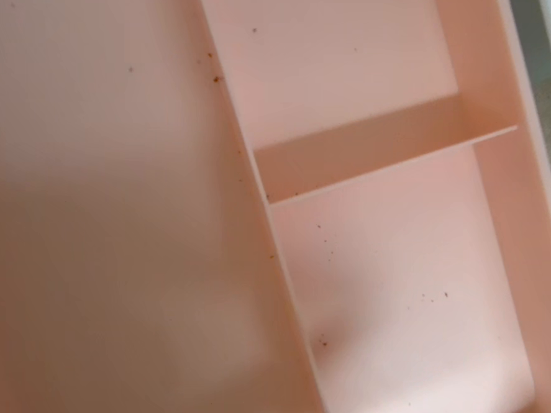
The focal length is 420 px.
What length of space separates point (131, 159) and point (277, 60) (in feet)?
0.156

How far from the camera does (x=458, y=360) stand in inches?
5.08

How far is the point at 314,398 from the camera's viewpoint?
12.7cm

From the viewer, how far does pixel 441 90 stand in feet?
0.420

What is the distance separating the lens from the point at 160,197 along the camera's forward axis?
124mm

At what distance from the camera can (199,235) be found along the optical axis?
0.409 ft

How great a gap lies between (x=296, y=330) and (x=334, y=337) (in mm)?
12

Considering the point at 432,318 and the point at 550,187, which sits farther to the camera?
the point at 432,318

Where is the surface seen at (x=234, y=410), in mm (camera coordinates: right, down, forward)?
(-11, 56, 126)

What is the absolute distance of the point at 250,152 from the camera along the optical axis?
11.7 cm

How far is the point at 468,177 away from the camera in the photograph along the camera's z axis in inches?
5.01

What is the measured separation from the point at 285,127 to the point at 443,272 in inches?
2.61

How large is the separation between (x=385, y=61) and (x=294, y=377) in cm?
9.5

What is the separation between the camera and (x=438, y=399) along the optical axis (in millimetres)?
129

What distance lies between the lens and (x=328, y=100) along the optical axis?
0.411ft

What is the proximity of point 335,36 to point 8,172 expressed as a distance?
0.093 meters

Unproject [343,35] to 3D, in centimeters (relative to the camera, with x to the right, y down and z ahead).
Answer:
(2.1, -4.9, 12.6)

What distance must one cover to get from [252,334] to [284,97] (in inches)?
2.59

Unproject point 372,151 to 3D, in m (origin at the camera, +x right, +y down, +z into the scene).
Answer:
(0.031, -0.016, 0.126)
